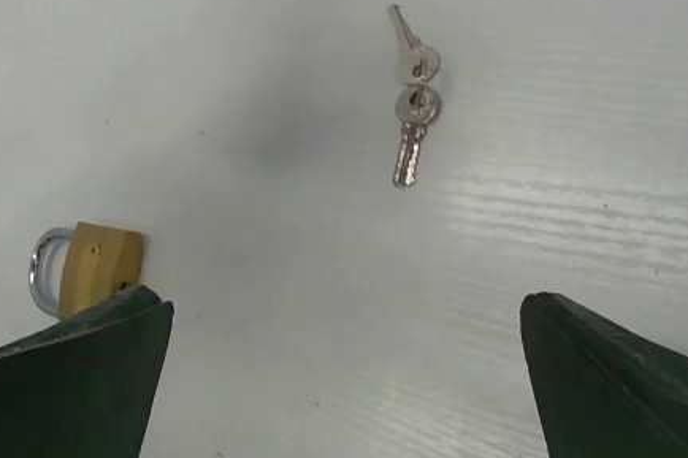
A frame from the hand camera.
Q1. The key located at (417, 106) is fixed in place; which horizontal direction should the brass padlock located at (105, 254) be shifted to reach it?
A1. Right

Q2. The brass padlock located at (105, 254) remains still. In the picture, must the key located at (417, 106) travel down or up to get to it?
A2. Down

